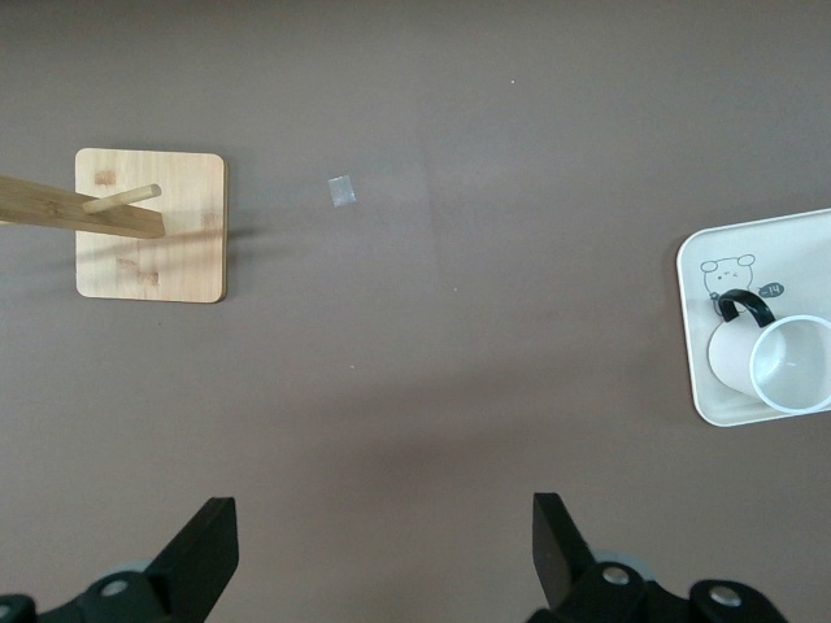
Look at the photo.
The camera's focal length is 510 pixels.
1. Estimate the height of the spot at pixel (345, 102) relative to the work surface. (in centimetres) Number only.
0.0
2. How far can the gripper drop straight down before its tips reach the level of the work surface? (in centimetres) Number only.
39.5
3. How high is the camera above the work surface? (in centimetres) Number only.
55.4
